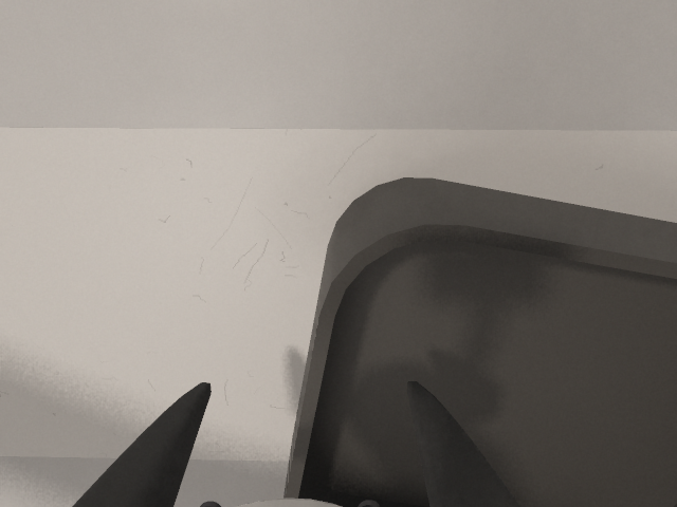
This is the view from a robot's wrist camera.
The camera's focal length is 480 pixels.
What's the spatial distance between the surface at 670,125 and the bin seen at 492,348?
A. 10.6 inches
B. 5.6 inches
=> B. 5.6 inches
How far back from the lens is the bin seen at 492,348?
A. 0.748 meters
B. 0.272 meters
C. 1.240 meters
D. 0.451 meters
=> B. 0.272 meters
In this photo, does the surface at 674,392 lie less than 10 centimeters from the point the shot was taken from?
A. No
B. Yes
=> A. No
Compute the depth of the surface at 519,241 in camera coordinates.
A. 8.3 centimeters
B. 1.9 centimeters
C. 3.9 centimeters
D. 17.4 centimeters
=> D. 17.4 centimeters
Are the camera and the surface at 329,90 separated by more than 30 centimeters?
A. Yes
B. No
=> B. No
